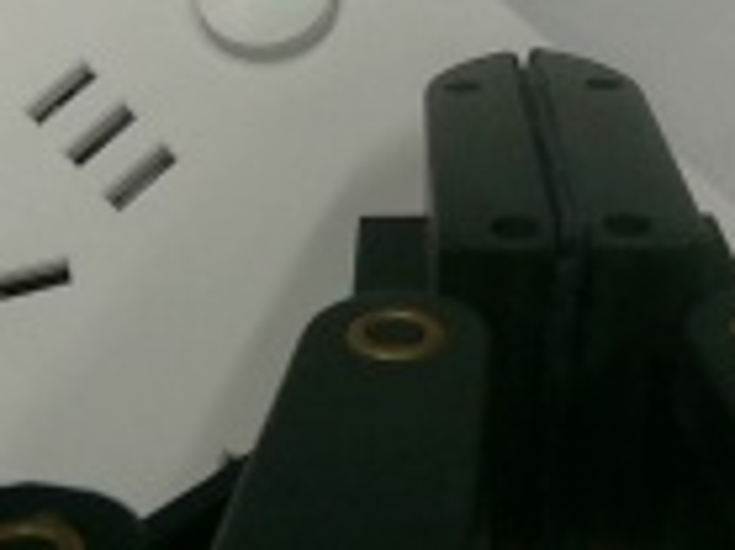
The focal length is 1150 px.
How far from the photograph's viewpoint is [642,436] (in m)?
0.082

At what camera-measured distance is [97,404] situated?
4.34 inches

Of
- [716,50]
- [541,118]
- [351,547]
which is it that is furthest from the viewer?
[716,50]

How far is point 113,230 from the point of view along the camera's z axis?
0.114m

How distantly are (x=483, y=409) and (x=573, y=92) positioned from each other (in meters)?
0.040

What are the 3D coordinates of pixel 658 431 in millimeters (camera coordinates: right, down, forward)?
(21, 11, 81)

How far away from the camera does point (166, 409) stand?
0.109 metres

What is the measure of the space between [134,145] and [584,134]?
47 millimetres

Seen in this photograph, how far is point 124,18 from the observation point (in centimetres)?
12.0

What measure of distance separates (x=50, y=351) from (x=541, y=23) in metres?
0.076

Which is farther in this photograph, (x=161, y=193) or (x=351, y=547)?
(x=161, y=193)

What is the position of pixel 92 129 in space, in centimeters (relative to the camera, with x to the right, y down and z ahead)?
(-2.8, -1.5, 11.7)

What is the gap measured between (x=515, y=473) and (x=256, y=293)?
37 millimetres

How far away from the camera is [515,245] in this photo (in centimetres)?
8.0

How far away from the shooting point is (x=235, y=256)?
113mm

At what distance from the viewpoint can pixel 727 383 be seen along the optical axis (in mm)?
68

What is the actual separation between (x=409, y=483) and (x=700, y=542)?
0.97 inches

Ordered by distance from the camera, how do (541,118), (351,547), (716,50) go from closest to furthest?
(351,547) < (541,118) < (716,50)

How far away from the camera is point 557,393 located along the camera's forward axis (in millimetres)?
82

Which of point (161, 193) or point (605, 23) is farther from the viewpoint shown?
point (605, 23)

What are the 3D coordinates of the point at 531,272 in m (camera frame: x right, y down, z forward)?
(0.012, 0.000, 0.080)

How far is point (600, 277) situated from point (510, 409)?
0.012 m
